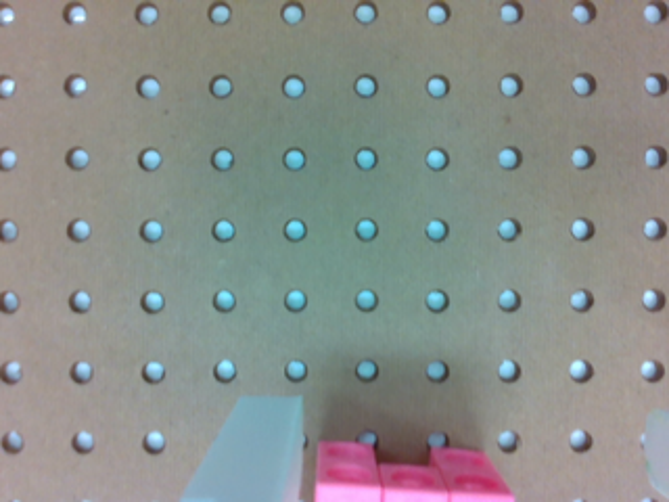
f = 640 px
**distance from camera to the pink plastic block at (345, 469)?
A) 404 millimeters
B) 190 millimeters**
B)

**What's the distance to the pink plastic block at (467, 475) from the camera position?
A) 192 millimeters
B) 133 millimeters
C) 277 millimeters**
A)

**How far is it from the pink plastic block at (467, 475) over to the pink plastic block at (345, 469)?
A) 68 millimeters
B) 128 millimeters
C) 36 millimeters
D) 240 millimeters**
C)

